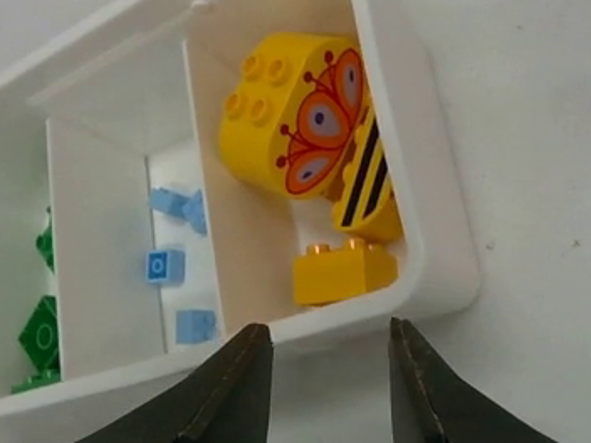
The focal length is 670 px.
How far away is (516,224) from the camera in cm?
25.2

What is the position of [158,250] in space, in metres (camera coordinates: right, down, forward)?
(-0.068, 0.015, 0.337)

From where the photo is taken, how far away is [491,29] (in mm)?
272

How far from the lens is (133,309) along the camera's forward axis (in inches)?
12.76

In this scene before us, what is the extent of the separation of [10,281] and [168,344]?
111 mm

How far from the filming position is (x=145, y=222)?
352 mm

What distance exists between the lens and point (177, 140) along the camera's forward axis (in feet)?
1.164

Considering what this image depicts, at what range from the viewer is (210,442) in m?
0.088

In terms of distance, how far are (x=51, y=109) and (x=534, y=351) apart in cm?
23.5

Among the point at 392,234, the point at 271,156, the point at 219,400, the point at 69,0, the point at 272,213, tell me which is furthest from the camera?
the point at 69,0

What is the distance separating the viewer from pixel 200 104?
0.870 feet

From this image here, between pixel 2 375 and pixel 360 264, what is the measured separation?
22.4 cm

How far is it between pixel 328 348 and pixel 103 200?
135 millimetres

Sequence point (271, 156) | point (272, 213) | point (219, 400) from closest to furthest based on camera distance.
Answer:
point (219, 400), point (271, 156), point (272, 213)

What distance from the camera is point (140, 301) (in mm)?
331

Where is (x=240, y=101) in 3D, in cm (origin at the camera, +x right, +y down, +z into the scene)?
(-2.0, -4.4, 24.9)

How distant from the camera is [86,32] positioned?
0.268m

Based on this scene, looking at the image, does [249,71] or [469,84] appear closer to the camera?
[249,71]

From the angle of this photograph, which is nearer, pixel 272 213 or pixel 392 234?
pixel 392 234

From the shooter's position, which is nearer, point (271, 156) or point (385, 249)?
point (271, 156)

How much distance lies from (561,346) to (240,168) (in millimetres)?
136

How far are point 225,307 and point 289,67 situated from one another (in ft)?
0.291

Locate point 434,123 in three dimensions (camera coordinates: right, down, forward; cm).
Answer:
(5.4, -3.8, 25.7)
